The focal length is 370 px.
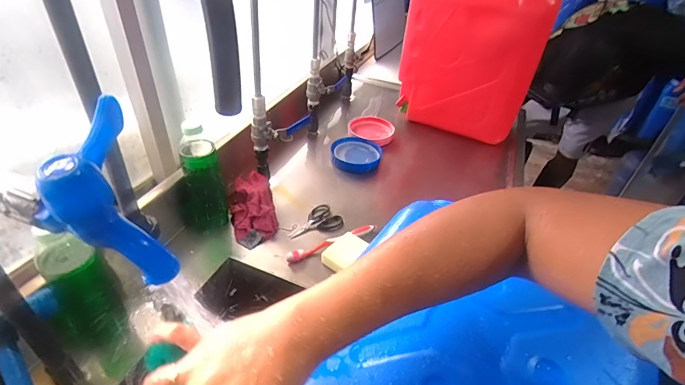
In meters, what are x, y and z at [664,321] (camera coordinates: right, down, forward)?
(0.185, 0.074, 0.218)

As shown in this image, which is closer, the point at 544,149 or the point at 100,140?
the point at 100,140

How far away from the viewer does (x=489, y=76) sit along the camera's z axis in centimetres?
88.3

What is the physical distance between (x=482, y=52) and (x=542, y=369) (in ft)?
2.348

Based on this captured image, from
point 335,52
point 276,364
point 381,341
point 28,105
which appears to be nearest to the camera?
point 276,364

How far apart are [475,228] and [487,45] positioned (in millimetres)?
684

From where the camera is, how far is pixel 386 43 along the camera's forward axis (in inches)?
57.25

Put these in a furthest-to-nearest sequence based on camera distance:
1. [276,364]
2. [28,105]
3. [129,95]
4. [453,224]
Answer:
[129,95] → [28,105] → [453,224] → [276,364]

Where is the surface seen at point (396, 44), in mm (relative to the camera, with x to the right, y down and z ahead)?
(209, -575, 1449)

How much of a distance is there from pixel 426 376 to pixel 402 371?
2.1 centimetres

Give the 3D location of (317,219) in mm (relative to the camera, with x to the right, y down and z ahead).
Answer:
(-50, 52, 727)

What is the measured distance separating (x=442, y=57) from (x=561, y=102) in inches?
28.11

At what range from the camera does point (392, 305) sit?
0.293 m

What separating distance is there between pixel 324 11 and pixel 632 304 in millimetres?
1080

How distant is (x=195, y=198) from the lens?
0.687 metres

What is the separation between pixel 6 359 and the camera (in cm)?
39.5

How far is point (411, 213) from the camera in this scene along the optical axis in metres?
0.523

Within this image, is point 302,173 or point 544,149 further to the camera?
point 544,149

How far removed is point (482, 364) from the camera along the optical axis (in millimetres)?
342

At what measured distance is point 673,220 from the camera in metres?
0.233

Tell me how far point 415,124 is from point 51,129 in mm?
811

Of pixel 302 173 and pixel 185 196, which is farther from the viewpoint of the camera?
pixel 302 173

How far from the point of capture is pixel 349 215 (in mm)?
762
